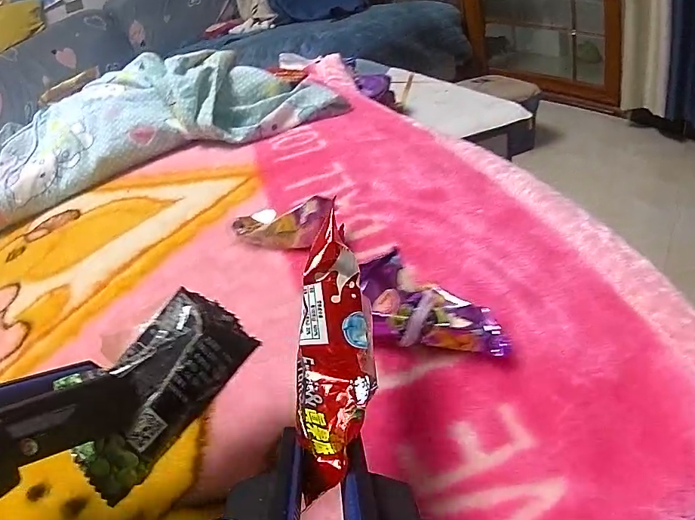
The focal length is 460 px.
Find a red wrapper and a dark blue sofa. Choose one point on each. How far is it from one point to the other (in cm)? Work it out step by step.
Red wrapper: at (336, 354), depth ≈ 13.3 cm
Dark blue sofa: at (173, 14), depth ≈ 227.2 cm
Gap in the image plane ≈ 215.3 cm
Depth gap = 227.2 − 13.3 = 213.9 cm
Distance = √(gap in the image plane² + depth gap²) = √(215.3² + 213.9²) = 303.5 cm
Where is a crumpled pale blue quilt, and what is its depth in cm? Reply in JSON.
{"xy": [83, 151], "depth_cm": 47.4}
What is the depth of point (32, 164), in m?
0.471
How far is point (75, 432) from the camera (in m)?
0.123
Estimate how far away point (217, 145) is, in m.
0.480
